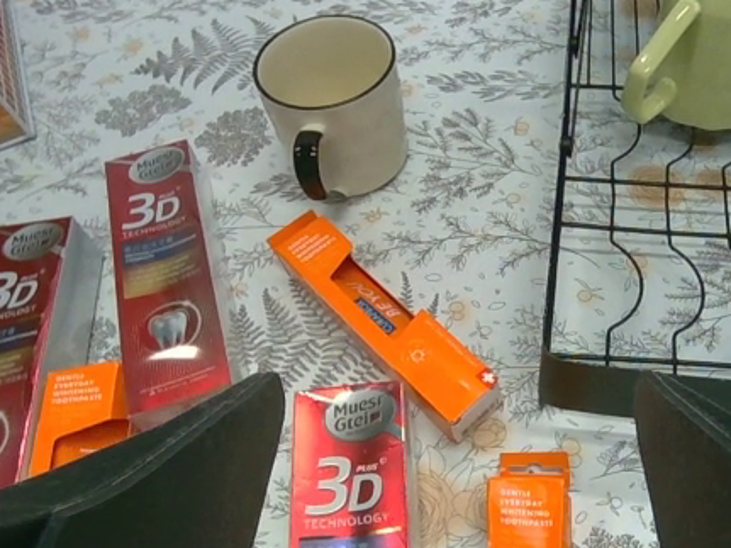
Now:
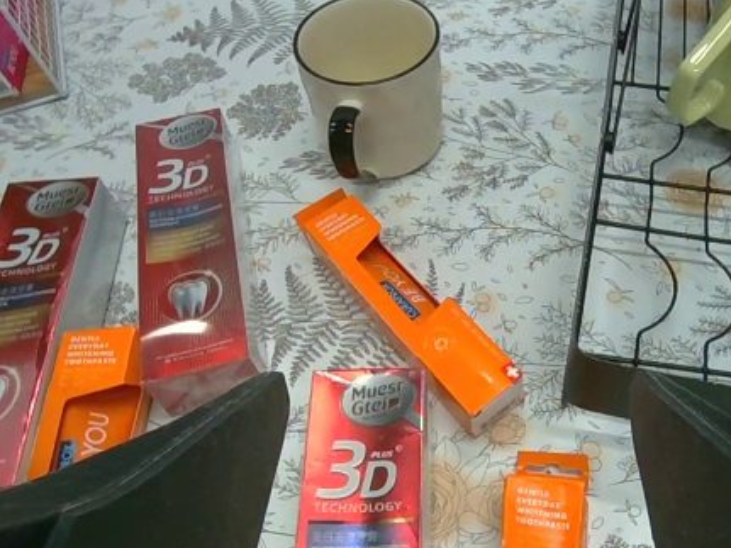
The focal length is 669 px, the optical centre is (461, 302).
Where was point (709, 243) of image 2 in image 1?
[672, 236]
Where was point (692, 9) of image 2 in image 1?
[643, 6]
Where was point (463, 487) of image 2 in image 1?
[450, 493]
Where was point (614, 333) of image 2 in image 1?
[586, 331]
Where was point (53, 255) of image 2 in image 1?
[32, 297]
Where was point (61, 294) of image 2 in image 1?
[43, 335]
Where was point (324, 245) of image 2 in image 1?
[298, 266]
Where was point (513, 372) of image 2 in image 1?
[488, 378]
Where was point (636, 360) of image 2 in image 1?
[608, 356]
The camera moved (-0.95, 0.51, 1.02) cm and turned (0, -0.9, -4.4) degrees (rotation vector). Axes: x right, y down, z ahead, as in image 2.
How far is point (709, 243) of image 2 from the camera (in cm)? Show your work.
Match in image 1: (672, 236)
Lens distortion: small
Corrected for the turn = (672, 236) rotated by (0, 0.9, 4.4) degrees = (688, 253)
Shift in x = 688 − 709 = -21 px
Pixels from centre = 688 − 461 = 227 px
Depth = (focal length × move right − pixels from centre × move ahead) / shift = (669 × (-0.95) − 227 × 1.02) / (-21) = (-635.55 − 231.54) / (-21) = -867.09 / (-21) = 41.3 cm
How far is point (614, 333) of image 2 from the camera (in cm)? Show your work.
Match in image 1: (586, 331)
Lens distortion: small
Corrected for the turn = (586, 331) rotated by (0, 0.9, 4.4) degrees = (594, 341)
Shift in x = 594 − 614 = -20 px
Pixels from centre = 594 − 461 = 133 px
Depth = (focal length × move right − pixels from centre × move ahead) / shift = (669 × (-0.95) − 133 × 1.02) / (-20) = (-635.55 − 135.66) / (-20) = -771.21 / (-20) = 38.6 cm
